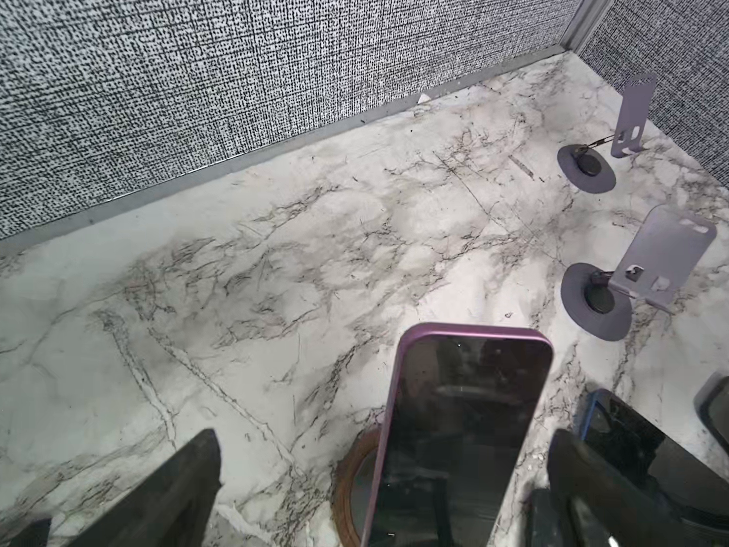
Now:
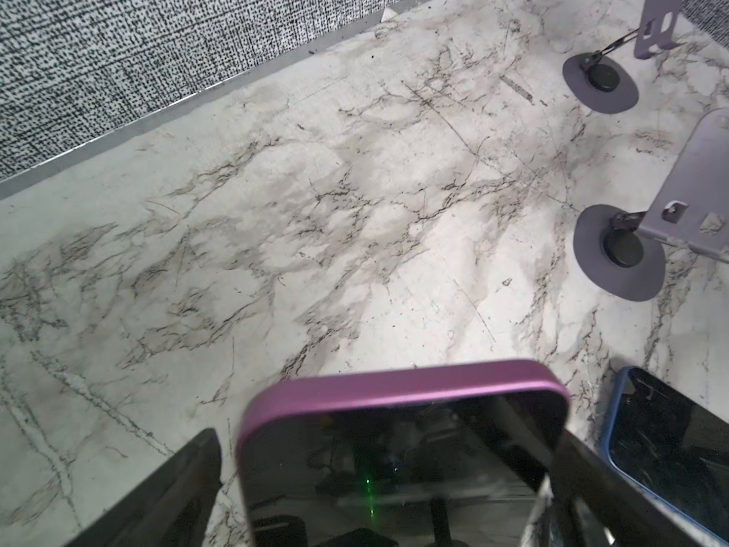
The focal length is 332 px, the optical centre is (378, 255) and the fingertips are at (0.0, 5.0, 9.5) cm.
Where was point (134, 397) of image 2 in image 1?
[224, 371]
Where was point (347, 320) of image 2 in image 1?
[386, 330]
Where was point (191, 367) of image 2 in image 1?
[266, 353]
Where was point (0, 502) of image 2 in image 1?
[122, 439]
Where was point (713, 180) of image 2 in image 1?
[661, 253]
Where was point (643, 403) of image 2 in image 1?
[611, 419]
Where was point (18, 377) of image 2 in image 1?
[137, 346]
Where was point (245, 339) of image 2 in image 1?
[308, 336]
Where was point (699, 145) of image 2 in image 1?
[651, 227]
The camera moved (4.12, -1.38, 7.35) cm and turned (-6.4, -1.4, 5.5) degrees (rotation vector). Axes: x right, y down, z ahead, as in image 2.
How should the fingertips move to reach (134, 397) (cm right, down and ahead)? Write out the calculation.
Same point in image 1: (224, 371)
Lens distortion: small
With the camera's turn undone = (224, 371) rotated by (6.4, 1.4, -5.5) degrees = (248, 343)
Parallax in x = 248 - 134 = 114 px
Pixels from centre = 248 - 378 = -130 px
Depth = (focal length * move right - pixels from centre * move ahead) / parallax = (332 * 4.12 - (-130) * 7.35) / 114 = (1367.84 - (-955.5)) / 114 = 2323.34 / 114 = 20.4 cm
Right of the camera ~ -15.1 cm
Down from the camera ~ 8.2 cm
Offset = (right, down, depth) - fingertips = (-15.1, 8.2, 20.4) - (0.0, 5.0, 9.5) = (-15.1, 3.2, 10.9) cm
Would closing now pinch that exact spot? no
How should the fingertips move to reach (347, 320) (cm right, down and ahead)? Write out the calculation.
Same point in image 1: (386, 330)
Lens distortion: small
With the camera's turn undone = (386, 330) rotated by (6.4, 1.4, -5.5) degrees = (399, 290)
Parallax in x = 399 - 347 = 52 px
Pixels from centre = 399 - 378 = 21 px
Depth = (focal length * move right - pixels from centre * move ahead) / parallax = (332 * 4.12 - 21 * 7.35) / 52 = (1367.84 - 154.35) / 52 = 1213.49 / 52 = 23.3 cm
Right of the camera ~ -2.2 cm
Down from the camera ~ 4.3 cm
Offset = (right, down, depth) - fingertips = (-2.2, 4.3, 23.3) - (0.0, 5.0, 9.5) = (-2.2, -0.7, 13.8) cm
Would closing now pinch that exact spot? no
